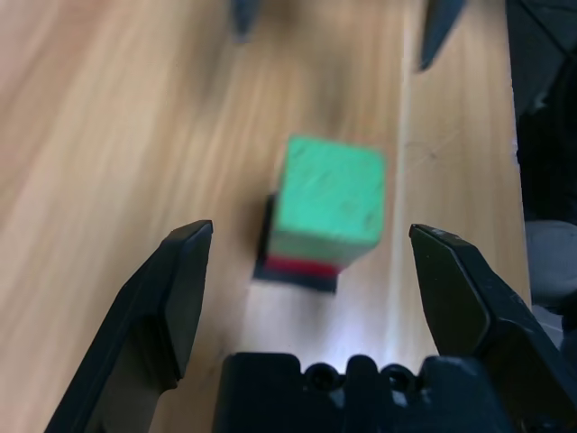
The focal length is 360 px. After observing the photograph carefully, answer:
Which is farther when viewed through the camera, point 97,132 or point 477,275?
point 97,132

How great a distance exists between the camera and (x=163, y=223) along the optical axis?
0.668 ft

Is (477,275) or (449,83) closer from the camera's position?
(477,275)

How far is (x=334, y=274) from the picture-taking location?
0.195m

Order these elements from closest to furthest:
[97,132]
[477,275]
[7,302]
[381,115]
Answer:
[477,275]
[7,302]
[97,132]
[381,115]

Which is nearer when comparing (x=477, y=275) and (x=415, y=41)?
(x=477, y=275)

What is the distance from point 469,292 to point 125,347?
7.8 cm

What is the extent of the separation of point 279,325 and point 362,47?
0.211m

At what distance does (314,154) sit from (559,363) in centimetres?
10.5

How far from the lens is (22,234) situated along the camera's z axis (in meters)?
0.192

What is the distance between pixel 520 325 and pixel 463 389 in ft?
0.080

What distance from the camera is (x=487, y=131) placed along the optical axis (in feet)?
0.828

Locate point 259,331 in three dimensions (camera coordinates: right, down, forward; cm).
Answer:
(-1.6, 6.0, 18.9)

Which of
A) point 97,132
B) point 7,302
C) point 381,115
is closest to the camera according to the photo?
point 7,302

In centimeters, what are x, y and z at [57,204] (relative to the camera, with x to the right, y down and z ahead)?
(-13.1, -0.8, 20.0)

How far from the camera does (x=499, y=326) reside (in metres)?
0.077

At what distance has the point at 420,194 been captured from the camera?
0.229 meters

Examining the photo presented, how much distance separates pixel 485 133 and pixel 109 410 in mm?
272

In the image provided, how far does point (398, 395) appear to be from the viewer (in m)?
0.060

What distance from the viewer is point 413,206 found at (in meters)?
0.225

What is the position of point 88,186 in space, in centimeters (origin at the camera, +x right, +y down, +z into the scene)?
(-11.6, -1.9, 20.6)

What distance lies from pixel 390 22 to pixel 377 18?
1.1cm

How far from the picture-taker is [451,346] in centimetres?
9.2
